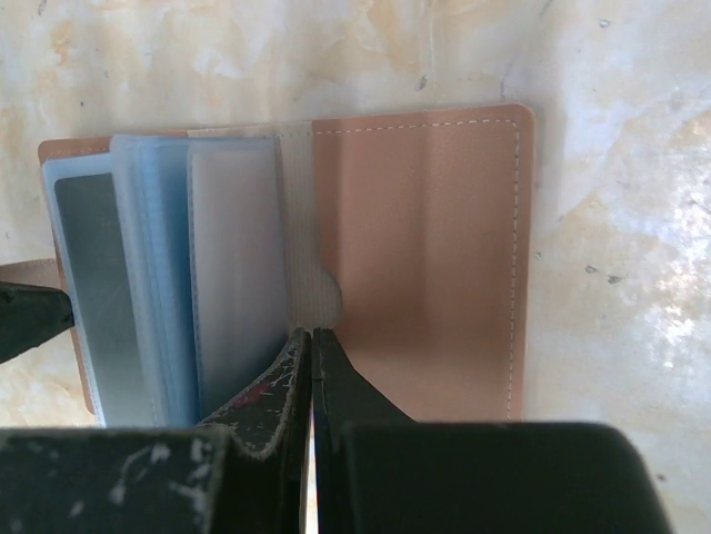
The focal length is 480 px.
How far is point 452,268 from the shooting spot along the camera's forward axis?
0.132m

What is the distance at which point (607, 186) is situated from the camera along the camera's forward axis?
11.7cm

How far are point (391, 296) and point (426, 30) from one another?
0.071m

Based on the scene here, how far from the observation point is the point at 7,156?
19.0cm

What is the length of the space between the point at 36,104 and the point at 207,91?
8.2cm

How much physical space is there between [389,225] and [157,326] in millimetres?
67

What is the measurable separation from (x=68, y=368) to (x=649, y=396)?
219 mm

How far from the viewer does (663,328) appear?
0.120 metres

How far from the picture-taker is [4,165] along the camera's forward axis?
19.2 centimetres

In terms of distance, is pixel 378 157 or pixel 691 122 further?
pixel 378 157

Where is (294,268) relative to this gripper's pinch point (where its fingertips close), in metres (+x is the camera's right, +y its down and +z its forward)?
(-0.006, -0.021, 0.001)

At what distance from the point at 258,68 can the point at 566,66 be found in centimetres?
8.4

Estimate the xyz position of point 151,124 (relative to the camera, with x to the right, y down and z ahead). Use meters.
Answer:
(-0.070, -0.049, 0.161)

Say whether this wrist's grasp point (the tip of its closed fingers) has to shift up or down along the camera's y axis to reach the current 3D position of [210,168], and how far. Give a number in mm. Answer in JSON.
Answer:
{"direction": "up", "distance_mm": 46}

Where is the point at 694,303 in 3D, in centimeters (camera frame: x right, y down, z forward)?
(8.0, 0.8, 11.6)

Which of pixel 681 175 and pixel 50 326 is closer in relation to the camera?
pixel 681 175

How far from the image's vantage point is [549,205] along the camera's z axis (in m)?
0.123

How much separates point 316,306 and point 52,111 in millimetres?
128

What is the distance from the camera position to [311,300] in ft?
0.491

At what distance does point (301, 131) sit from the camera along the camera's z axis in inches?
5.51

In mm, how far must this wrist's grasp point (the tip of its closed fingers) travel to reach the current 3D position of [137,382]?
59

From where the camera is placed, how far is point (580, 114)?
11.6cm

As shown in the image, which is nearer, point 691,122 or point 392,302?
point 691,122

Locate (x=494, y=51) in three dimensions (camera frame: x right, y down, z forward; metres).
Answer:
(0.034, -0.053, 0.119)

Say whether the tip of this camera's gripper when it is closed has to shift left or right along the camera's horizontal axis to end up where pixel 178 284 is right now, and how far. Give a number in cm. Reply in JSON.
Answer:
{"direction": "left", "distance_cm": 3.2}
